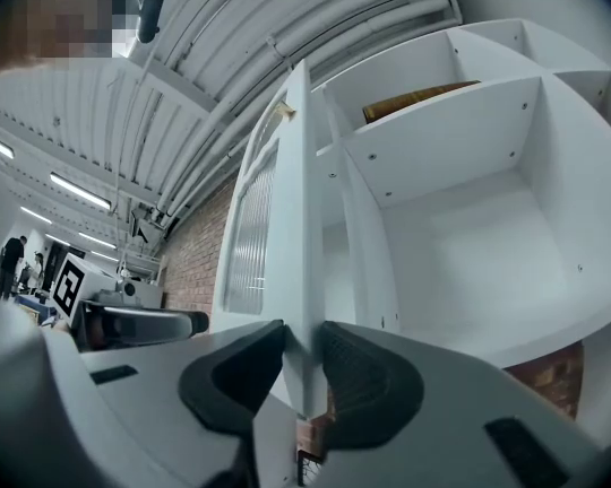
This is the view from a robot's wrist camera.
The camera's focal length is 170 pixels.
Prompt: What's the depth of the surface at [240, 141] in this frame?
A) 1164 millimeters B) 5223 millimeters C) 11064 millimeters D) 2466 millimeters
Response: A

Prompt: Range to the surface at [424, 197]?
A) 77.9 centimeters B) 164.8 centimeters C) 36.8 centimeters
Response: C

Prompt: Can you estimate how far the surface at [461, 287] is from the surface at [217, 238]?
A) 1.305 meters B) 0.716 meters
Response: A

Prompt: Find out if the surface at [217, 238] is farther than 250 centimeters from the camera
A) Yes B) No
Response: B

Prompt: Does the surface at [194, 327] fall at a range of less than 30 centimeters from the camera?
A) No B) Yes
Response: B

